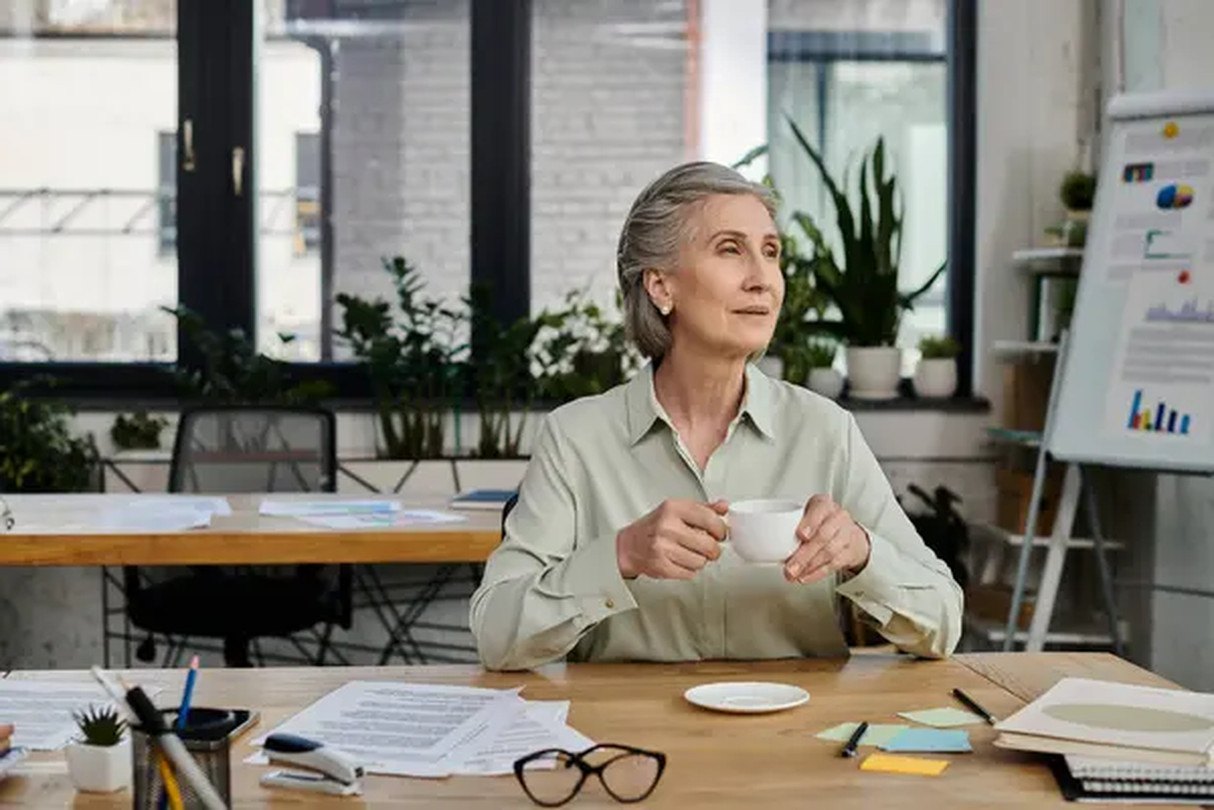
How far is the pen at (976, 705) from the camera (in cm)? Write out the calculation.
Edges: (952, 689), (996, 723)
True size parallel to the image plane ≈ 6.1 cm
Size in pixels = √((996 − 952)² + (723 − 689)²) = 56 px
Focal length ≈ 1620 px
Distance from the camera = focal length × true size ÷ size in pixels = 1620 × 6.1 ÷ 56 = 176.5 cm
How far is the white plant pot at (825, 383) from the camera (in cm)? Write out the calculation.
Edges: (806, 383), (844, 383)
True size parallel to the image plane ≈ 12.0 cm
Size in pixels = 844 − 806 = 38 px
Distance from the camera = focal length × true size ÷ size in pixels = 1620 × 12.0 ÷ 38 = 511.6 cm
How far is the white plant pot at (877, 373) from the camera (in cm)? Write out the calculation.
Edges: (847, 372), (900, 372)
True size parallel to the image plane ≈ 16.5 cm
Size in pixels = 900 − 847 = 53 px
Distance from the camera = focal length × true size ÷ size in pixels = 1620 × 16.5 ÷ 53 = 504.3 cm
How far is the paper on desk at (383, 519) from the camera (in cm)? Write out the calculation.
Edges: (303, 522), (463, 515)
True size parallel to the image plane ≈ 36.0 cm
Size in pixels = √((463 − 303)² + (522 − 515)²) = 160 px
Distance from the camera = focal length × true size ÷ size in pixels = 1620 × 36.0 ÷ 160 = 364.5 cm
